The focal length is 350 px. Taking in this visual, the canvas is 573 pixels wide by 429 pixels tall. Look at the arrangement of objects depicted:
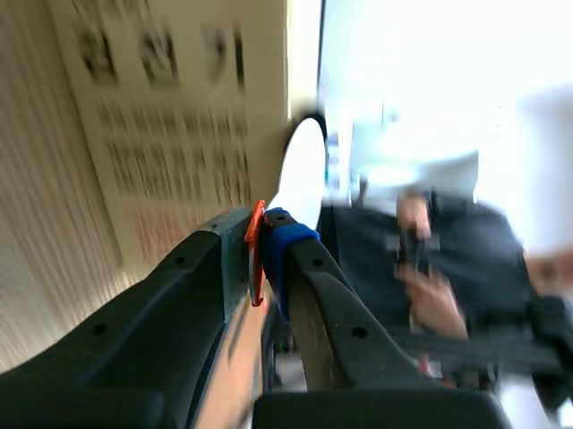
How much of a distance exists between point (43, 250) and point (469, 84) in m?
2.50

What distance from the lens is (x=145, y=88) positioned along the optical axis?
0.15 m

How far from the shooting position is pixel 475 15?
155.5 cm

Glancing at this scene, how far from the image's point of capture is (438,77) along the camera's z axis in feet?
7.03

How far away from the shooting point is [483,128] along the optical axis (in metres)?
2.41

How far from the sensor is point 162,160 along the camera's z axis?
0.17 metres

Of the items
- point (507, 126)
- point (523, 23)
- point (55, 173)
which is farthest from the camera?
point (507, 126)

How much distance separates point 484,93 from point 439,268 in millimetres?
1788

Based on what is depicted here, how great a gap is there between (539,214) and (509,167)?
0.36m

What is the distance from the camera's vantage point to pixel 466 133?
95.98 inches

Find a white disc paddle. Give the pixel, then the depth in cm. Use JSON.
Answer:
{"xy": [300, 174], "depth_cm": 16.2}

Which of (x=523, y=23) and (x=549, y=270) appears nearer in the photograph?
(x=549, y=270)

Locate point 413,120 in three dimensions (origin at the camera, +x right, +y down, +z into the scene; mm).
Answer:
(874, -666, 2520)

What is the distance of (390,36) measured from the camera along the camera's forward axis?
179.9 centimetres

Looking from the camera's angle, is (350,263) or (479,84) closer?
(350,263)

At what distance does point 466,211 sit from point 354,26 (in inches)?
46.65

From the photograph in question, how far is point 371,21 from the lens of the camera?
5.588 ft

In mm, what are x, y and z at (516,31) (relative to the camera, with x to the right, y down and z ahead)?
(1052, -850, 1622)
